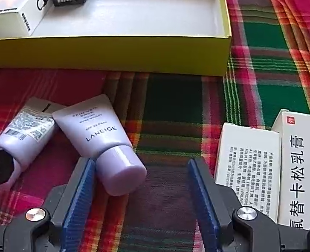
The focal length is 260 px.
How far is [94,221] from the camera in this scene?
129 millimetres

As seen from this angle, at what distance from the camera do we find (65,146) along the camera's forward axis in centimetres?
15.4

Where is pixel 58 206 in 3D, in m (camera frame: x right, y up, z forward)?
(-0.034, -0.029, 0.086)

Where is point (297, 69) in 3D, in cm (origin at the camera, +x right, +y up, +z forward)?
(11.0, 4.0, 17.8)

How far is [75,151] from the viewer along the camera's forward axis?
0.152 m

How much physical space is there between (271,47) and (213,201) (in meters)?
0.157

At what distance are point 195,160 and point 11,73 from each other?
6.60 inches

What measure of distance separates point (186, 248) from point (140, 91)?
10.3 centimetres

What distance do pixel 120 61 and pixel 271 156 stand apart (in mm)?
114

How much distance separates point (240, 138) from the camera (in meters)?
0.127

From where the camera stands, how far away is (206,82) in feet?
0.576

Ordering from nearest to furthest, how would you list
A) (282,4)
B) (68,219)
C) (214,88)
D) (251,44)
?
1. (68,219)
2. (214,88)
3. (251,44)
4. (282,4)

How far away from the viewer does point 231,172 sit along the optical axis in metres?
0.117

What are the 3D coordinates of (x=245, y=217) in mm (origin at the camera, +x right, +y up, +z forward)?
(30, -30, 80)

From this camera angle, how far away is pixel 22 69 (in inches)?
7.65

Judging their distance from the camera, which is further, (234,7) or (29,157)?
(234,7)

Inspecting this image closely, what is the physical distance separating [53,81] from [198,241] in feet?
0.483

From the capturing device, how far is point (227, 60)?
0.539 ft

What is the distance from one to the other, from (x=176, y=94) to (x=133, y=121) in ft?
0.110

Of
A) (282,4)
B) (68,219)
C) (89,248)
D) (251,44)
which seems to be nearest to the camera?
(68,219)

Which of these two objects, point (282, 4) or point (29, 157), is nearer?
point (29, 157)

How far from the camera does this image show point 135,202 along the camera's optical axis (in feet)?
0.442

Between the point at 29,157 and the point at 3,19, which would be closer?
the point at 29,157
